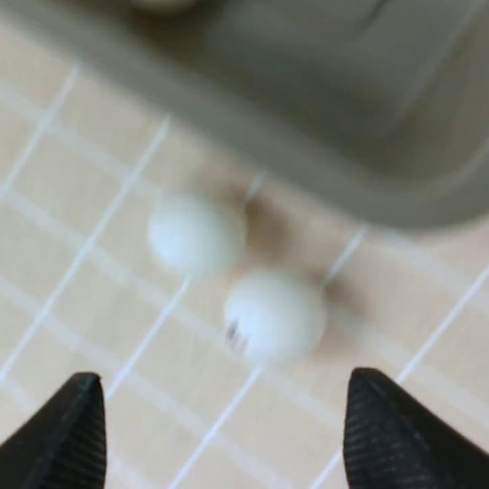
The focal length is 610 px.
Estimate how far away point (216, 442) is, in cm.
27.2
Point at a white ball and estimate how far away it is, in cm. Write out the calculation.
Pixel: (274, 304)
Edges: (225, 311), (325, 324)
Apparent span = √((325 - 225)² + (324 - 311)²) = 101 px
Real span ≈ 3.8 cm
Distance from the camera = focal length × real span / apparent span = 610 × 3.8 / 101 = 23.0 cm
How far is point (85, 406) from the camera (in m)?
0.10
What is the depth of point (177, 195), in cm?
24.2
